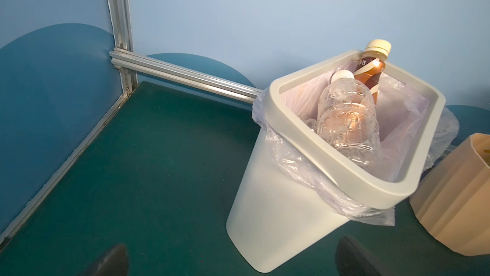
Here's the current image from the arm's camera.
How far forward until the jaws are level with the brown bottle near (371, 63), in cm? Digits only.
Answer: 23.7
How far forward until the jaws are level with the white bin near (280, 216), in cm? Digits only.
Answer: 10.5
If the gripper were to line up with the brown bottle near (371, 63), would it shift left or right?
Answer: right
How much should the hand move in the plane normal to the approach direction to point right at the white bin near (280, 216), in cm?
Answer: 6.1 to the right, 10.3 down
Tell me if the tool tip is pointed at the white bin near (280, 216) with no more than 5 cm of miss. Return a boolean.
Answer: False
